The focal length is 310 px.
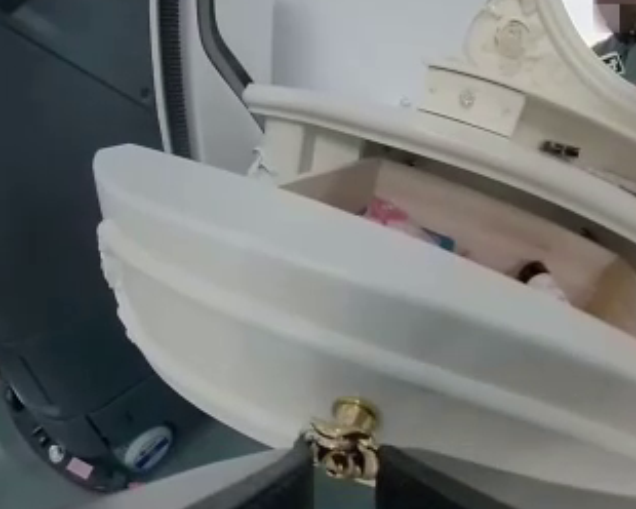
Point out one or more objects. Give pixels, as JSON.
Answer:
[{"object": "brass knob", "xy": [345, 436]}]

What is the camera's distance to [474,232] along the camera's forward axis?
347 mm

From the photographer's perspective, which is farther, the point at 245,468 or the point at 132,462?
the point at 132,462

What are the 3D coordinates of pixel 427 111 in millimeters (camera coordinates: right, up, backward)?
(193, 262, -525)

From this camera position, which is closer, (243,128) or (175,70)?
(175,70)

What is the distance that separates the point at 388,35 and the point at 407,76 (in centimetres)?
10.3

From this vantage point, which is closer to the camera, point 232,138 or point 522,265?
point 522,265

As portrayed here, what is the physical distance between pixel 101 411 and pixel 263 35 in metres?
0.782

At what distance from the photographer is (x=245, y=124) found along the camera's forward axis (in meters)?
0.579

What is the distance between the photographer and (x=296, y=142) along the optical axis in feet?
1.228

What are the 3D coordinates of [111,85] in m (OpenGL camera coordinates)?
(-0.270, 0.228, -0.354)

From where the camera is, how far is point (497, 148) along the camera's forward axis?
0.805 ft

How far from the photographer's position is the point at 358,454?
0.088 m

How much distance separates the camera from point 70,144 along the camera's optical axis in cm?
34.2

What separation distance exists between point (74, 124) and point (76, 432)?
50.4cm

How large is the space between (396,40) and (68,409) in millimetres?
949

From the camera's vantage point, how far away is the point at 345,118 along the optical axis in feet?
0.985

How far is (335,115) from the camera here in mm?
306
